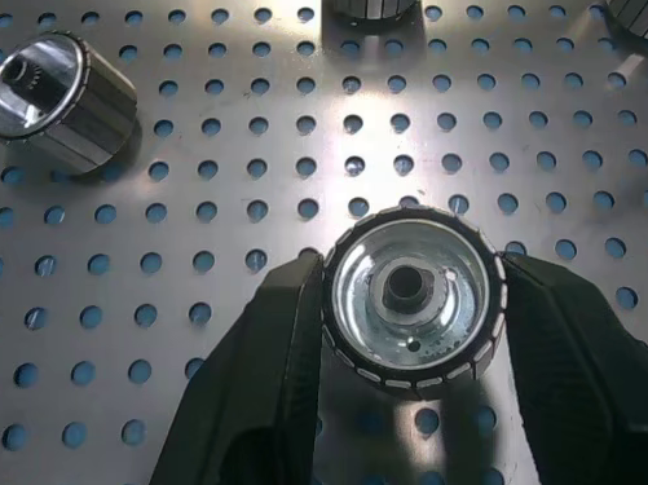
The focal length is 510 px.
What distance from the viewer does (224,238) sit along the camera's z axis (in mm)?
146

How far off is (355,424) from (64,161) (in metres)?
0.10

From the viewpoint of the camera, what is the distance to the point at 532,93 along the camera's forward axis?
0.16 meters

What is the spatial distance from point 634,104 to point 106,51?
0.17 m

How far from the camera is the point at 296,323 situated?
82 millimetres

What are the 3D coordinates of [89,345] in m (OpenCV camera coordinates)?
(-0.062, 0.027, 0.138)

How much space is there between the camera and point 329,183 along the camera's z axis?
0.15 metres

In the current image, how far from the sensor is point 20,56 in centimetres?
13.8

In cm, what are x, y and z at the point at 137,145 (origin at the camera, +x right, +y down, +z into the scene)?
(-5.7, -3.0, 15.7)

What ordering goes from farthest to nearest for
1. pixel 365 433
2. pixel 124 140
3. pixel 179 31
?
pixel 179 31 → pixel 124 140 → pixel 365 433

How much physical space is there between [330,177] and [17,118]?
8.5 cm

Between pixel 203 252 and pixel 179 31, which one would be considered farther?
pixel 179 31

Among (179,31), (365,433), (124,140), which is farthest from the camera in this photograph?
(179,31)

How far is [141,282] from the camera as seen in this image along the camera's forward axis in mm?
143

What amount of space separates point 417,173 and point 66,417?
0.376 ft

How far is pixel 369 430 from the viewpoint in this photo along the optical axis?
12.7 cm

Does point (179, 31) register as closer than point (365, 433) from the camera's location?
No

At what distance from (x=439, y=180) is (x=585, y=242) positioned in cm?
4.6

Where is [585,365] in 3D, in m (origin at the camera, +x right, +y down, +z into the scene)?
(0.035, 0.016, 0.065)

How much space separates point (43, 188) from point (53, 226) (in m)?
0.01

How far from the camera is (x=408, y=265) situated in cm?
10.1

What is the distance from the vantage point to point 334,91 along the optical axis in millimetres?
162

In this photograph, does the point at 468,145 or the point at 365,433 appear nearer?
the point at 365,433
